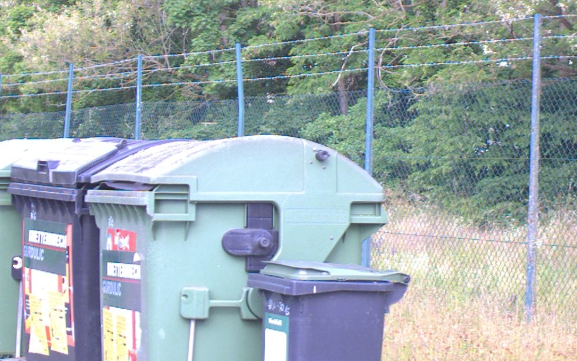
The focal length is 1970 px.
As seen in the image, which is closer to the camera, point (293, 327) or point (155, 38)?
point (293, 327)

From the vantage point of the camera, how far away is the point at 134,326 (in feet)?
28.2

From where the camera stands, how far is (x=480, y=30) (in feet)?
125

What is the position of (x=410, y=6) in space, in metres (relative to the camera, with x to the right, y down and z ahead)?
(3.10, -4.37, 49.67)

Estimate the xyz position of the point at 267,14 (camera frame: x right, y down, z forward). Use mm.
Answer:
(-525, -4046, 48053)

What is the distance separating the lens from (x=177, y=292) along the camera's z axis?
8.03m

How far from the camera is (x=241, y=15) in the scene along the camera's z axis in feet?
181

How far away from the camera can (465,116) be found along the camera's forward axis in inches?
1583

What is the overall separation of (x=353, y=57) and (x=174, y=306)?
125 ft

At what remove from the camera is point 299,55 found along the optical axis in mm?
51687

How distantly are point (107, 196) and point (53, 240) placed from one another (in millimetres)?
1072

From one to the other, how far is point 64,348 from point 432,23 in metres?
34.9

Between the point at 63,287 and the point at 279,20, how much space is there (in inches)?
1586

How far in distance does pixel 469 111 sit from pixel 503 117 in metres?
2.56

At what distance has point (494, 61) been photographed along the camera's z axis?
122 ft

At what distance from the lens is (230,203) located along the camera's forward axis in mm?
7945

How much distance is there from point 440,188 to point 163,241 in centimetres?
3723

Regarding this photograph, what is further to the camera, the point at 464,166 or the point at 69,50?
the point at 69,50

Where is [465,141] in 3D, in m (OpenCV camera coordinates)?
(3.58, -0.78, 39.78)

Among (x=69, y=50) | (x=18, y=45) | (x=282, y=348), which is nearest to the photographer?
(x=282, y=348)

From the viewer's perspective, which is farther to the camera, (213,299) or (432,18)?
(432,18)

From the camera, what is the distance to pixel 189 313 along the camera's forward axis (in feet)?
26.3

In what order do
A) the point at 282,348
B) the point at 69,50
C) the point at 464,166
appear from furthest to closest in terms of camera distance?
1. the point at 69,50
2. the point at 464,166
3. the point at 282,348
